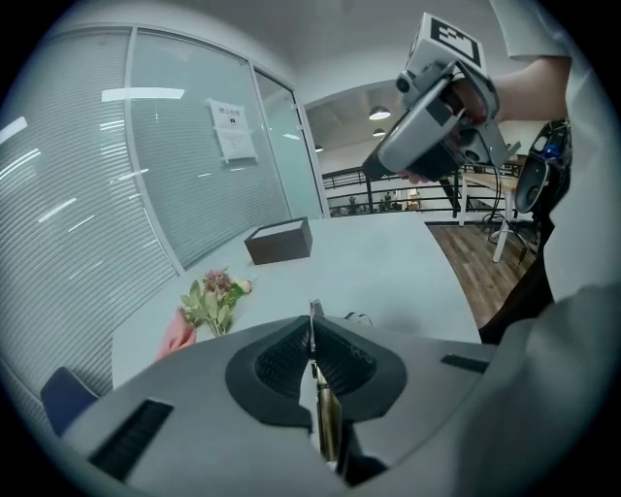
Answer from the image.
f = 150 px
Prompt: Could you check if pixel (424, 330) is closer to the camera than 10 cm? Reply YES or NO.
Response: NO

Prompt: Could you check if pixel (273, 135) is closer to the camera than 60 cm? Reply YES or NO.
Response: NO

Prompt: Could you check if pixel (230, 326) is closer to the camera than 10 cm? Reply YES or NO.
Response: NO

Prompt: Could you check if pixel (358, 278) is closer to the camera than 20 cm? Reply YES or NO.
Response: NO

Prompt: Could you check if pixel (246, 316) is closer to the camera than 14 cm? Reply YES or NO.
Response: NO

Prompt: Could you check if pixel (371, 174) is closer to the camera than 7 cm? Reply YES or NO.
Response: NO

